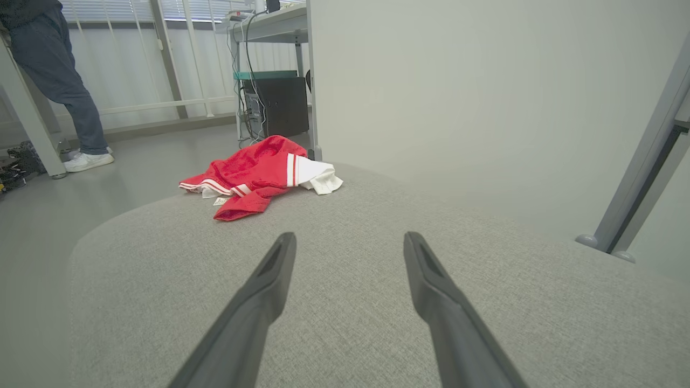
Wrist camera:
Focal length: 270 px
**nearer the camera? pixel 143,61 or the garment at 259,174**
Looking at pixel 143,61 and the garment at 259,174, what sits nearer the lens is the garment at 259,174.

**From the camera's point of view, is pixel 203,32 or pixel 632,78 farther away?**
From the camera's viewpoint, the farther of pixel 632,78 and pixel 203,32 is pixel 203,32.

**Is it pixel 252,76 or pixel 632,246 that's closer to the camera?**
Between pixel 252,76 and pixel 632,246, the one that comes first in depth is pixel 632,246.

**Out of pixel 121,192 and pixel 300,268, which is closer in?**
In the comparison between pixel 121,192 and pixel 300,268, the closer to the camera is pixel 300,268.

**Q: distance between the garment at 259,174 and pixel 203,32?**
The straight-line distance between the garment at 259,174 and pixel 203,32 is 94.0 in.

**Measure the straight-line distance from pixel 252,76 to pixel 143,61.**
The actual distance between pixel 252,76 and pixel 143,61 is close to 41.4 in.

